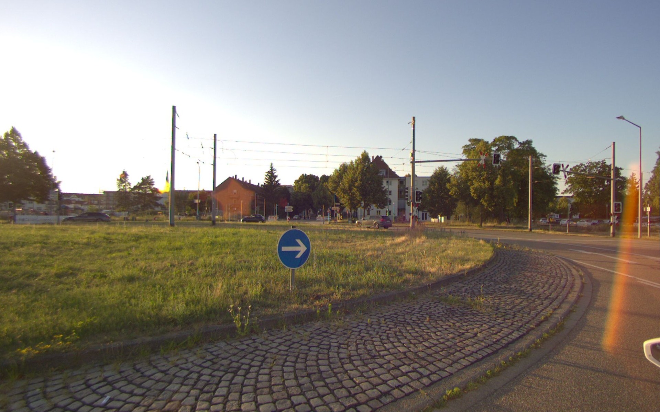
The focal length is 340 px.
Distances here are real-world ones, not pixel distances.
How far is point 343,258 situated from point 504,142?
4945cm

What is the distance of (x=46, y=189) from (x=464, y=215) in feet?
251

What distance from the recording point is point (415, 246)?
12462mm

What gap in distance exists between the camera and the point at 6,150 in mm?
54202

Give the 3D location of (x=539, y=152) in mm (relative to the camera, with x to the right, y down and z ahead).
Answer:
(36139, -9456, 59214)

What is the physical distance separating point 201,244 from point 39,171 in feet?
217

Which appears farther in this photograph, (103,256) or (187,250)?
(187,250)

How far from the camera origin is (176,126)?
25.5 metres

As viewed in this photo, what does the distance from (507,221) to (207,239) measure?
50.6 meters

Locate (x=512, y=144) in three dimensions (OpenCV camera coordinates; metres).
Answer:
(26.50, -9.01, 49.81)

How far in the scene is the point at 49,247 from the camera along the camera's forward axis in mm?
9115

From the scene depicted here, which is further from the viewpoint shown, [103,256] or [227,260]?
[103,256]

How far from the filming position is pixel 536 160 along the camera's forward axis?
161 feet

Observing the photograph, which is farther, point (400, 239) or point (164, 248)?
point (400, 239)

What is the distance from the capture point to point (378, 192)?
55924 mm

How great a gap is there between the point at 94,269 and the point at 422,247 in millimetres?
9301

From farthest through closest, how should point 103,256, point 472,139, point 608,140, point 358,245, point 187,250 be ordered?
point 472,139 → point 608,140 → point 358,245 → point 187,250 → point 103,256

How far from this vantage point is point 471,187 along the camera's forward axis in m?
44.2

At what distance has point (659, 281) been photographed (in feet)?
25.9

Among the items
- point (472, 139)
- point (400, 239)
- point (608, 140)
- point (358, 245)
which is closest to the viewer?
point (358, 245)

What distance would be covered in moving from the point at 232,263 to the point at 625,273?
32.4 ft

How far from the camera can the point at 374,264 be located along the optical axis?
24.3ft

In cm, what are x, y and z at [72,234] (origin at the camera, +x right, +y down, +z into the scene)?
(-899, 87, 1168)
